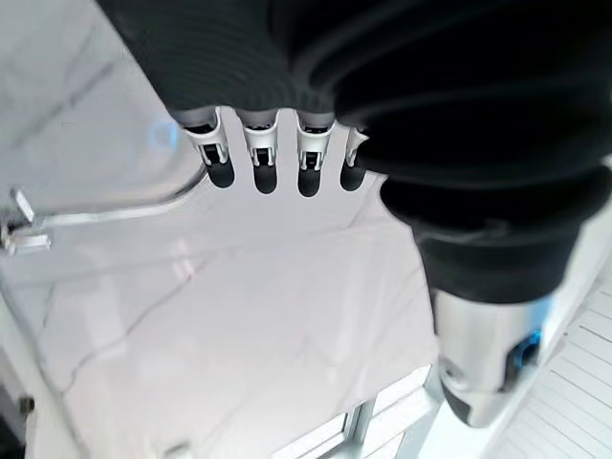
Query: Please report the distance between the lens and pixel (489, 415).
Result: about 9.6cm
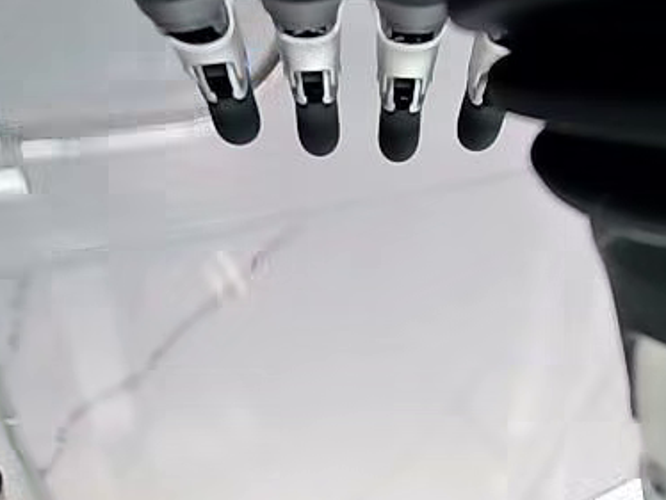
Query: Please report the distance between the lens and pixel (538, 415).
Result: about 101.8cm
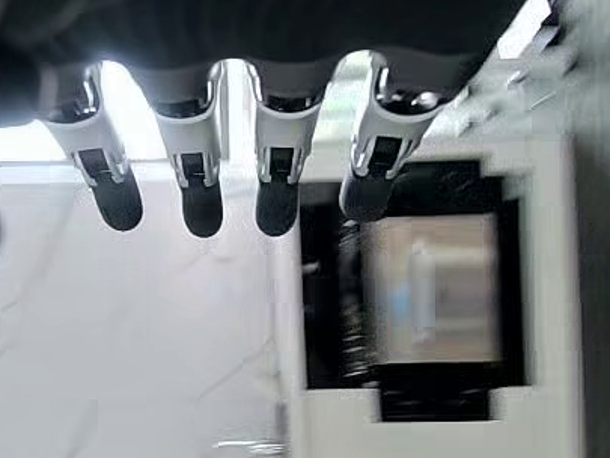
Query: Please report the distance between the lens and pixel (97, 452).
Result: about 83.9cm
